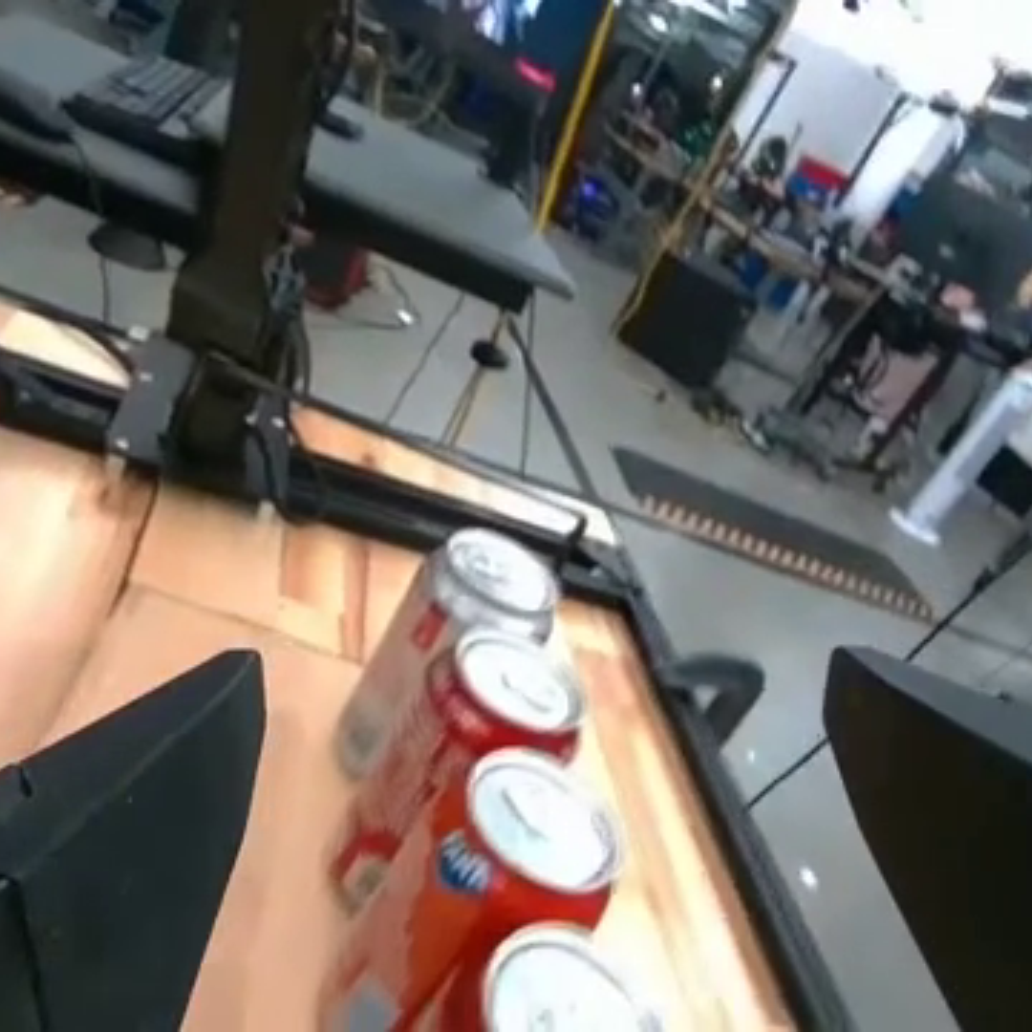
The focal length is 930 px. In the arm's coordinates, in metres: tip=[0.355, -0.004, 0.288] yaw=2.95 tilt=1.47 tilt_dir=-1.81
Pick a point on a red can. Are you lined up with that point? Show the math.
Red can: pixel (497, 700)
Where the gripper would land if lowered vertically: below the image
Offset right in the image ≈ 0.060 m
Offset up in the image ≈ 0.180 m
Image right, in the arm's axes = (cos(yaw), sin(yaw)) = (cos(2.95), sin(2.95)) = (-0.982, 0.190)
Image up, in the arm's axes = (-sin(yaw), cos(yaw)) = (-0.190, -0.982)
Move = offset right × image right + offset up × image up = 0.060 × (-0.982, 0.190) + 0.180 × (-0.190, -0.982) = (-0.093, -0.165) m
New position = tip + move = (0.355, -0.004) + (-0.093, -0.165) = (0.262, -0.169) m
Length of the move = √((-0.093)² + (-0.165)²) = 0.189 m
Lined up (within 0.02 m)? 0.189 ≥ 0.02, so no
